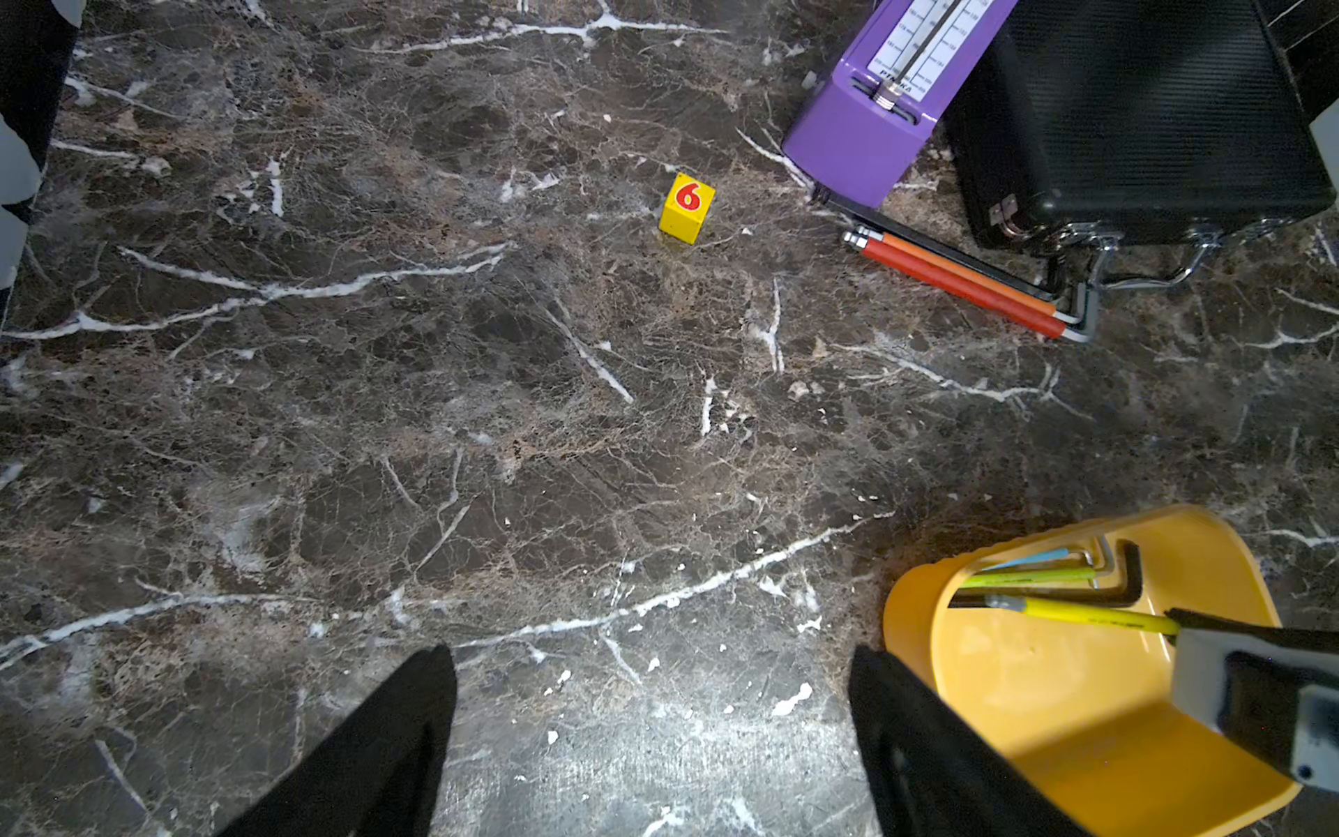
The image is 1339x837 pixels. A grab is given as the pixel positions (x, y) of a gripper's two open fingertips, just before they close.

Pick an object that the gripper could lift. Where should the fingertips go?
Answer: [[653, 200], [714, 232]]

